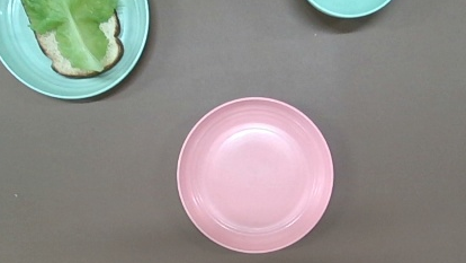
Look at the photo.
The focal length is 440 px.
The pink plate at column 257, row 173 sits 56.9 centimeters from the camera.
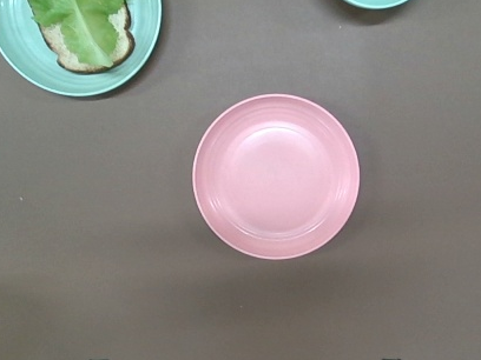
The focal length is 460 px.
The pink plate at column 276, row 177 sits 55.9 centimeters from the camera.
